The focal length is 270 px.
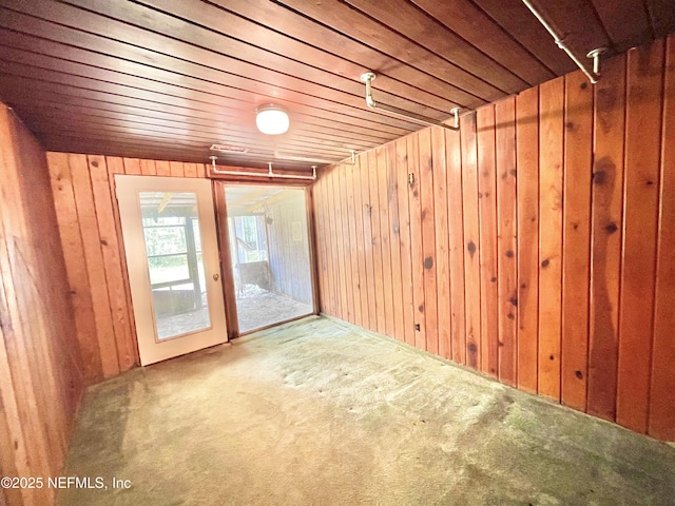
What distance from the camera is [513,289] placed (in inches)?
80.5

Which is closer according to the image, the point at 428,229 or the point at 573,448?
the point at 573,448

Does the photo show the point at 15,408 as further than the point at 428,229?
No

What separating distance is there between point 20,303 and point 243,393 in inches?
59.7

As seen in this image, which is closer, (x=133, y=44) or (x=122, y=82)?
(x=133, y=44)

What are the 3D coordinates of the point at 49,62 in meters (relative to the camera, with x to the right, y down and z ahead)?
(-1.29, -0.85, 1.22)

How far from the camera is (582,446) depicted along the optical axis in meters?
1.53

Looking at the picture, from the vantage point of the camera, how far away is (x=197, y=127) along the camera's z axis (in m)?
2.08

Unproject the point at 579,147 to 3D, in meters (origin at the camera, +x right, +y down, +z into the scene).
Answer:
(1.47, -0.64, 1.65)

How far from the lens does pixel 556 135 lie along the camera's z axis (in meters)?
1.73

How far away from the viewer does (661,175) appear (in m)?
1.40

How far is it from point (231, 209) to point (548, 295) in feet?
21.2

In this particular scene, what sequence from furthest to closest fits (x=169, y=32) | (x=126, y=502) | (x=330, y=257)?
(x=330, y=257)
(x=126, y=502)
(x=169, y=32)

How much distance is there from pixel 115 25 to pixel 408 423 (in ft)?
8.23

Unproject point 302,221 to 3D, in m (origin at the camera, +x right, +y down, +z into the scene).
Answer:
(-0.66, -0.58, 5.06)

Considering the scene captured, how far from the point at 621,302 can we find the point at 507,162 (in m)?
1.10

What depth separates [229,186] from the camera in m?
3.43

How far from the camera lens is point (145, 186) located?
9.23 ft

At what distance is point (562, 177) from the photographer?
1730 mm

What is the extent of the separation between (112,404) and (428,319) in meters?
2.84

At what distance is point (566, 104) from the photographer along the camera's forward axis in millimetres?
1675

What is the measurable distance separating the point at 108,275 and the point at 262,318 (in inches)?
87.2

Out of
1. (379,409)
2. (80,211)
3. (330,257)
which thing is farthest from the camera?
(330,257)
